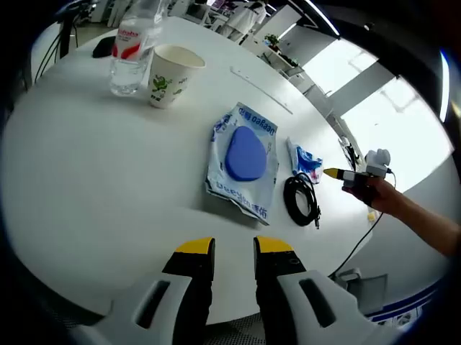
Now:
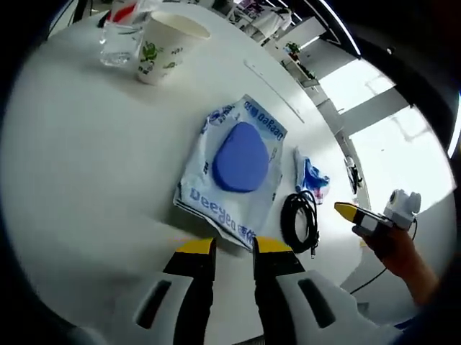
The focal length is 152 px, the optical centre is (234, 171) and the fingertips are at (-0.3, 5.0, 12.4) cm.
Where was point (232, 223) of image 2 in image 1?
[247, 203]
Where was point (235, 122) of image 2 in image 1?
[235, 127]
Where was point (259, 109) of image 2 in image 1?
[252, 113]
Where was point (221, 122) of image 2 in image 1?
[224, 130]
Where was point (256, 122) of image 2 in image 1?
[251, 124]
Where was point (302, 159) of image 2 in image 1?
[294, 147]
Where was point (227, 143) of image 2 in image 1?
[232, 145]
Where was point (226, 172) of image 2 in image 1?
[236, 167]
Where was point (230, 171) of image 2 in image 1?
[239, 166]
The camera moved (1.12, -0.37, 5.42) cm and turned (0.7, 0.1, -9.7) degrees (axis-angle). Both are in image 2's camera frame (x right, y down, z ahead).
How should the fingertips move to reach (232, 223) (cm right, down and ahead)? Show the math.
In image 1: (247, 203)
Lens distortion: too large to triangulate
Depth ≈ 13.5 cm
Right of the camera ≈ -0.2 cm
Down from the camera ≈ 4.9 cm
Offset = (right, down, depth) − fingertips = (-0.2, 4.9, 13.5) − (-0.3, 5.0, 12.4) = (0.1, -0.1, 1.1) cm
Would the fingertips close on that exact spot? maybe
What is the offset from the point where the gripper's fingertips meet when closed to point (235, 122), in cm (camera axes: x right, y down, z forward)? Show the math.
In image 1: (235, 127)
Lens distortion: small
Without the rotation = (235, 127) rotated by (-0.7, -0.1, 9.7) degrees = (242, 130)
Disparity in y = 130 − 122 = 8 px, too small to triangulate
Depth ≈ 20.8 cm
Right of the camera ≈ 0.2 cm
Down from the camera ≈ -6.9 cm
Offset = (right, down, depth) − fingertips = (0.2, -6.9, 20.8) − (-0.3, 5.0, 12.4) = (0.5, -11.9, 8.4) cm
Would the fingertips close on that exact spot? no
